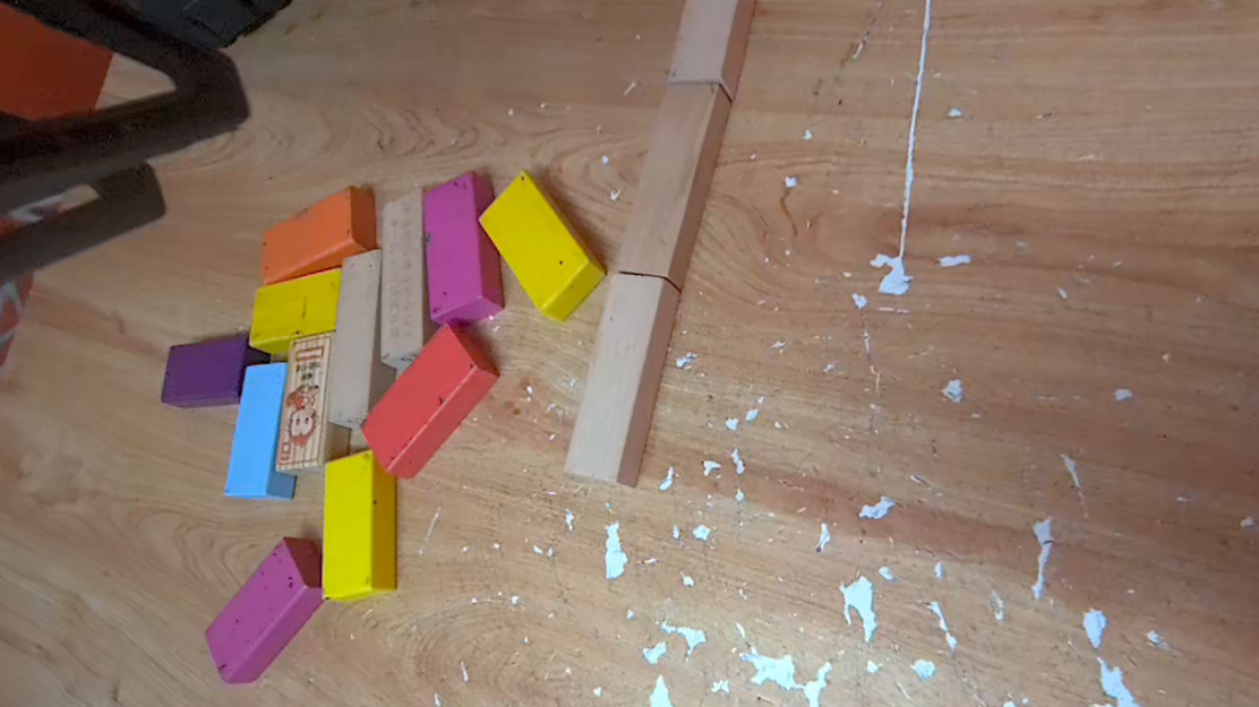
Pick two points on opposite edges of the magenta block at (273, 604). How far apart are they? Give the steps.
Physical size: about 6.7 cm
Edges: (217, 671), (318, 552)
Size in the image = sqrt((318 - 217)^2 + (671 - 552)^2) = 156 px
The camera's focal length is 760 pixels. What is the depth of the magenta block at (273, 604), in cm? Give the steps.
Distance = focal length * physical size / size in the image = 760 * 6.7 / 156 = 32.6 cm
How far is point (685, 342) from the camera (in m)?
0.300
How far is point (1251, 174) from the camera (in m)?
0.233
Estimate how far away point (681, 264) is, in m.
0.301
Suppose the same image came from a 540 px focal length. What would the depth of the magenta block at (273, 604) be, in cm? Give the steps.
Distance = focal length * physical size / size in the image = 540 * 6.7 / 156 = 23.2 cm
